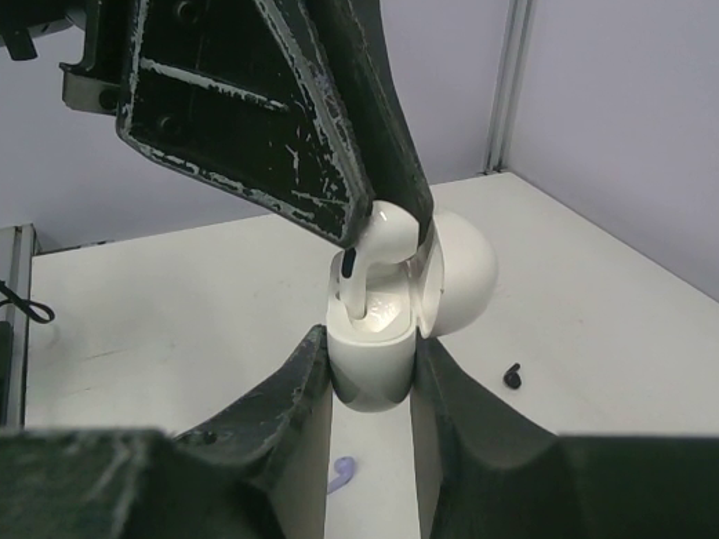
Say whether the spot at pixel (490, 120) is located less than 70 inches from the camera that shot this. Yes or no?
yes
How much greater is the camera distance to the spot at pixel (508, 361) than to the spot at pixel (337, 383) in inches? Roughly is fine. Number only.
15
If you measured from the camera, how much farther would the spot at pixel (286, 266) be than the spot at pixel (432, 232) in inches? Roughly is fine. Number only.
20
